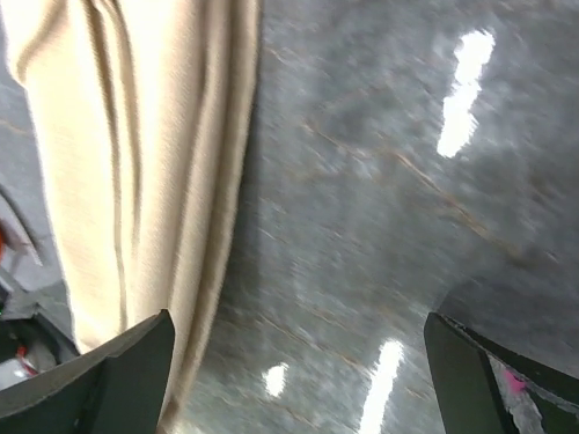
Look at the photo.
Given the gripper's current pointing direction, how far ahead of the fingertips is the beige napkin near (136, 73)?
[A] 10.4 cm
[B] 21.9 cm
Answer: A
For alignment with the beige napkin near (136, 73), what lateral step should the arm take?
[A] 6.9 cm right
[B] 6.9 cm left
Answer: B
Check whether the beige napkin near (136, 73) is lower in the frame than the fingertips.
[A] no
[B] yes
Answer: A
